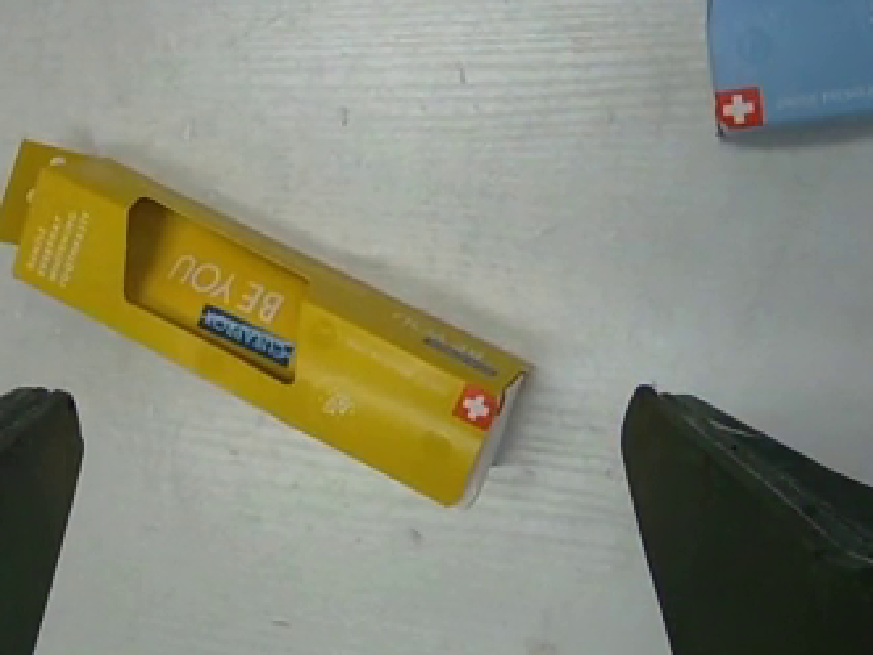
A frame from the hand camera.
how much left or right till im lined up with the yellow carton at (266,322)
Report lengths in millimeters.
22 mm to the left
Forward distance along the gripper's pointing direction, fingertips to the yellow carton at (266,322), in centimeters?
Around 10.1 cm
